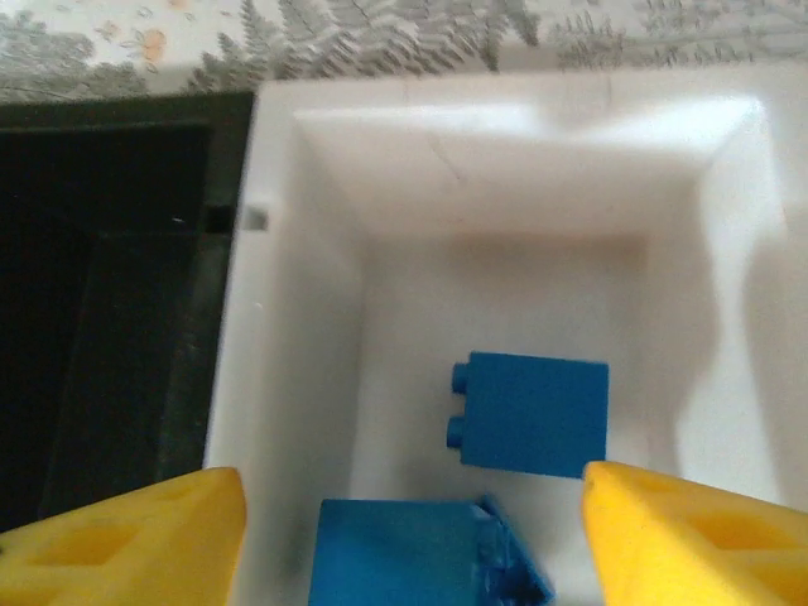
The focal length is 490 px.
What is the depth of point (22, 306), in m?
0.182
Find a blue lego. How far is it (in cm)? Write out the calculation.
Position in the image: (537, 410)
Opposite edges: (465, 409), (606, 421)
Size in pixels = sqrt((606 - 465)^2 + (421 - 409)^2) = 142 px
Actual size: about 3.8 cm
Depth = focal length * actual size / size in pixels = 490 * 3.8 / 142 = 13.1 cm
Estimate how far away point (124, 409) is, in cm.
18.9
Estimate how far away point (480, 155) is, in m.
0.124
